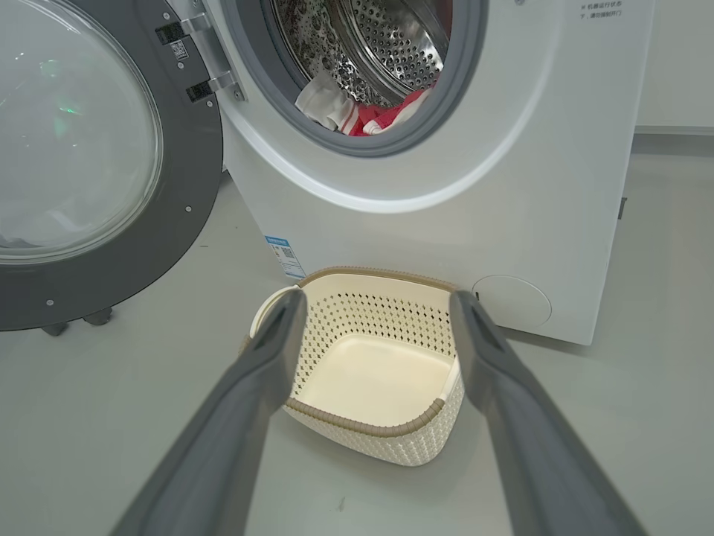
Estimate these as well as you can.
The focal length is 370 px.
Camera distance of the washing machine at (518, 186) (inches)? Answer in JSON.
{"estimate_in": 14.5}

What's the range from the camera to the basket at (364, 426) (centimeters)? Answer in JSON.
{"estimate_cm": 35.8}

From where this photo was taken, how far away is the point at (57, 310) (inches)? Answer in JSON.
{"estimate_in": 16.4}

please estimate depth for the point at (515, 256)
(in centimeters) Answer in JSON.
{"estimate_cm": 43.0}

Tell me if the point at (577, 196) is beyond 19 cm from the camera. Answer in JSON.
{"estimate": true}

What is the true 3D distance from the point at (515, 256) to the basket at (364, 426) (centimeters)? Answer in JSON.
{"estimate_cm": 25.6}

